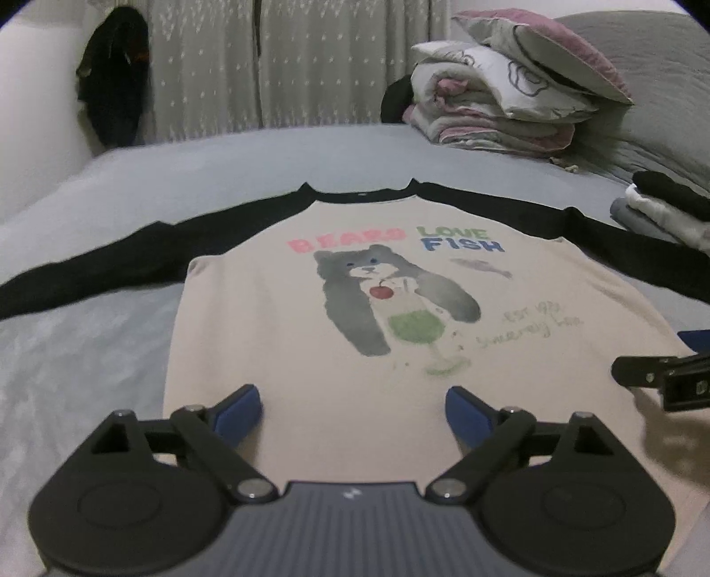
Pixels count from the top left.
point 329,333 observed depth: 19.2 centimeters.
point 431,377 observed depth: 16.4 centimeters.
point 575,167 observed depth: 68.9 centimeters.
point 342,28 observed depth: 166.9 centimeters.
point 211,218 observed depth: 34.2 centimeters.
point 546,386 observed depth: 15.5 centimeters.
